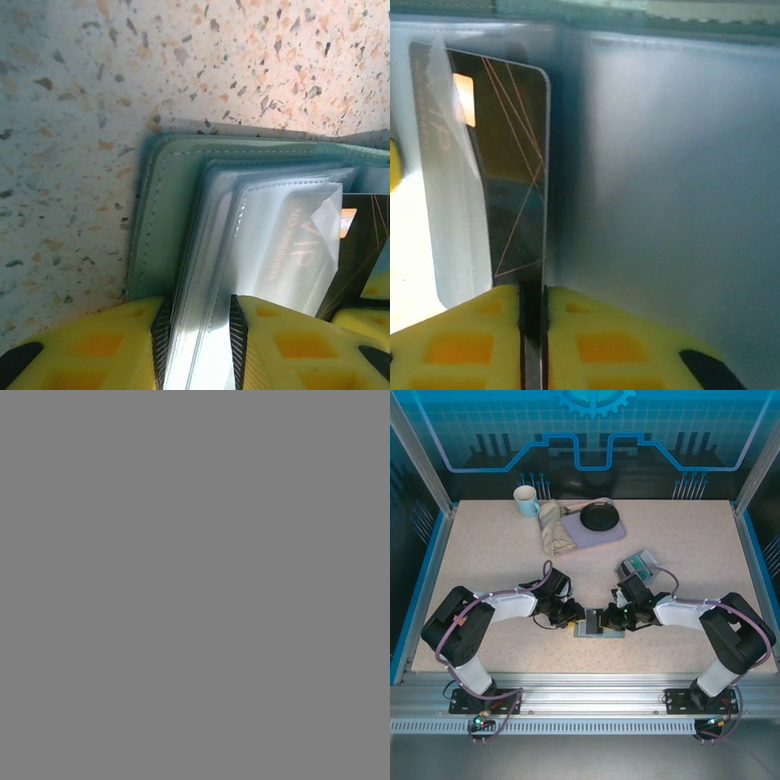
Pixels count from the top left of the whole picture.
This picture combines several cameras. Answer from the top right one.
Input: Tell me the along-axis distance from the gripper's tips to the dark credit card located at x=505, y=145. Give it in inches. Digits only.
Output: 0.6
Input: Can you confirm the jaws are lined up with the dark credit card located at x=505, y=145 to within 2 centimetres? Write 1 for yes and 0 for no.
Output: 0
